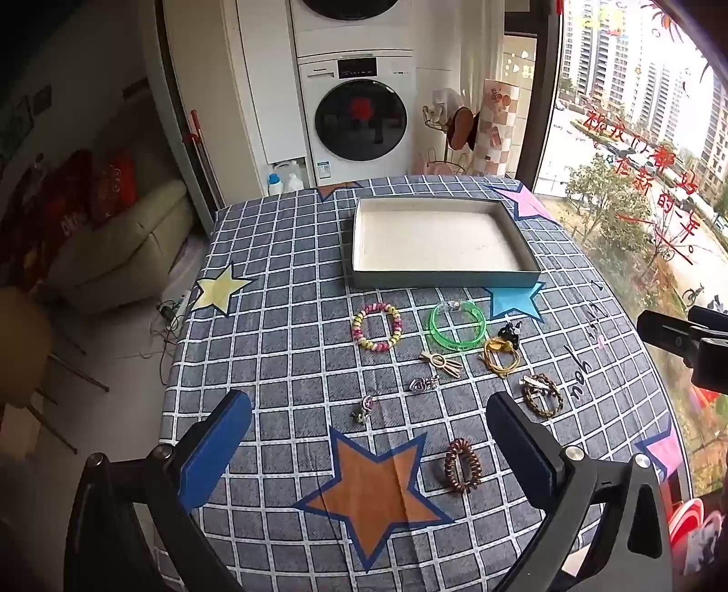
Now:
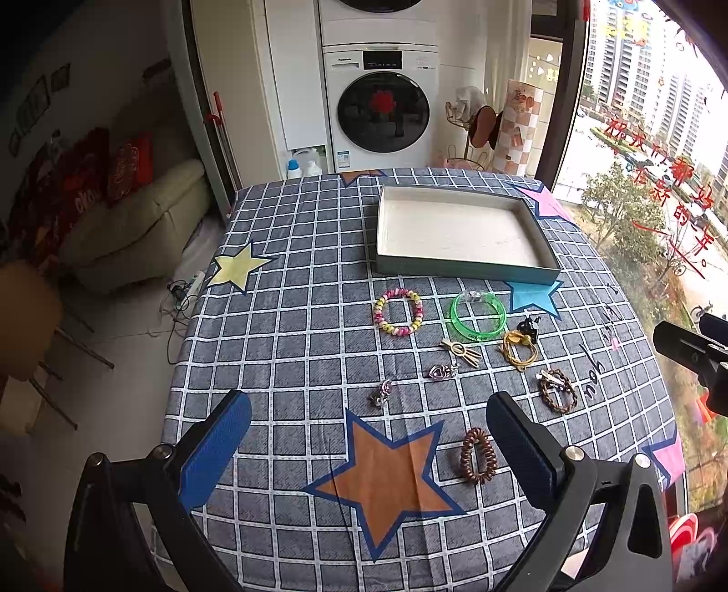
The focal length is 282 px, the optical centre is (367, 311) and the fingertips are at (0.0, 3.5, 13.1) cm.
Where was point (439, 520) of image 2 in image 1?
[428, 529]
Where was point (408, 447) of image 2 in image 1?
[392, 460]
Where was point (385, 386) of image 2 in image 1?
[366, 402]
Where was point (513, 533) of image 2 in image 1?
[504, 538]
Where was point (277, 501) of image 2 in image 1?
[269, 517]
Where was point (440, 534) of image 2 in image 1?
[429, 543]
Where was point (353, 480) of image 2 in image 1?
[340, 495]
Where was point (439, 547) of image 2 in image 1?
[429, 555]
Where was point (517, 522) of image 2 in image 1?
[507, 528]
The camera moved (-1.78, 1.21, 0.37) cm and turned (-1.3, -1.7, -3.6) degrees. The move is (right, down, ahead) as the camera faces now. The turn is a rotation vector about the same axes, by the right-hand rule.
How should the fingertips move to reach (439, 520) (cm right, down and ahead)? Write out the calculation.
Same point in image 1: (428, 529)
Lens distortion: too large to triangulate
Depth ≈ 21.5 cm
Right of the camera ≈ 7.2 cm
Down from the camera ≈ 20.6 cm
Offset = (right, down, depth) − fingertips = (7.2, 20.6, 21.5) − (0.0, 3.5, 13.1) = (7.2, 17.1, 8.4) cm
If I closed now, would that point be between the fingertips? no
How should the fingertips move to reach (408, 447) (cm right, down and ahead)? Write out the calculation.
Same point in image 1: (392, 460)
Lens distortion: too large to triangulate
Depth ≈ 26.3 cm
Right of the camera ≈ 4.3 cm
Down from the camera ≈ 13.9 cm
Offset = (right, down, depth) − fingertips = (4.3, 13.9, 26.3) − (0.0, 3.5, 13.1) = (4.3, 10.4, 13.2) cm
If I closed now, would that point be between the fingertips? no
